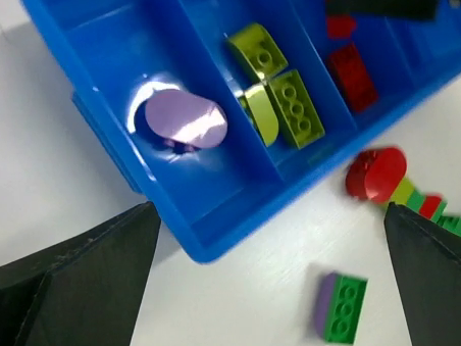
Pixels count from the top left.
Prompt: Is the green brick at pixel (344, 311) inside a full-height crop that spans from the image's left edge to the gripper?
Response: no

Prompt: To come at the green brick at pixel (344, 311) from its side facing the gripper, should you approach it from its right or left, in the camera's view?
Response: left

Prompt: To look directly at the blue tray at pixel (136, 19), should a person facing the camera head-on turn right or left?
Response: right

